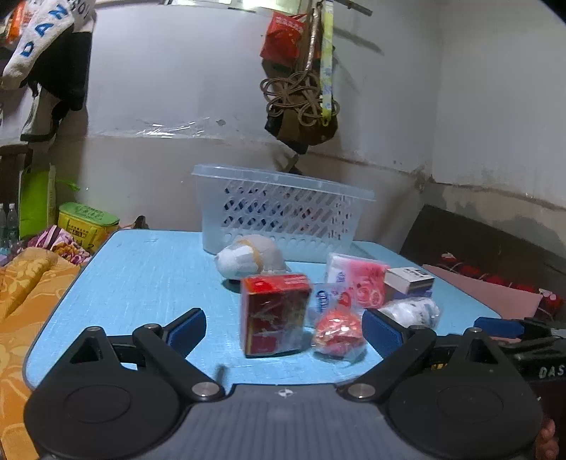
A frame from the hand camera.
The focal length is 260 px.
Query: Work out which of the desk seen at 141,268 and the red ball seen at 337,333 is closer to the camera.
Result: the red ball
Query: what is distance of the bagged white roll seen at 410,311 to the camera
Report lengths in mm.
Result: 212 mm
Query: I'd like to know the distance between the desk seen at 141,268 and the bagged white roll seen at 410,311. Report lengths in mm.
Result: 305 mm
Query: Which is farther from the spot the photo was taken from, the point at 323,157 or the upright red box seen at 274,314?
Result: the point at 323,157
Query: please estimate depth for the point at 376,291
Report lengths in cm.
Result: 28.2 cm
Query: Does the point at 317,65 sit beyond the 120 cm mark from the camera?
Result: no
